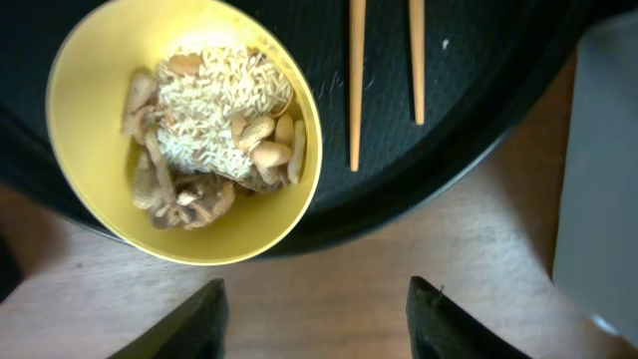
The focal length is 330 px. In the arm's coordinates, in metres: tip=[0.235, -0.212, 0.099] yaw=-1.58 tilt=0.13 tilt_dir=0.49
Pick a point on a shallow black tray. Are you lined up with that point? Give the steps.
Shallow black tray: pixel (512, 38)
Spot straight below the gripper: (330, 179)
Offset right in the picture ≈ 0.088 m
Offset up in the picture ≈ 0.078 m
Picture right, in the arm's axes = (cos(yaw), sin(yaw)) = (cos(-1.58), sin(-1.58)) = (-0.009, -1.000)
Picture up, in the arm's axes = (-sin(yaw), cos(yaw)) = (1.000, -0.009)
Move = offset right × picture right + offset up × picture up = 0.088 × (-0.009, -1.000) + 0.078 × (1.000, -0.009) = (0.077, -0.089) m
Goal = tip + move = (0.235, -0.212) + (0.077, -0.089) = (0.312, -0.301) m
Distance to move = √(0.077² + (-0.089)²) = 0.118 m
Lined up (within 0.02 m)? 0.118 ≥ 0.02, so no
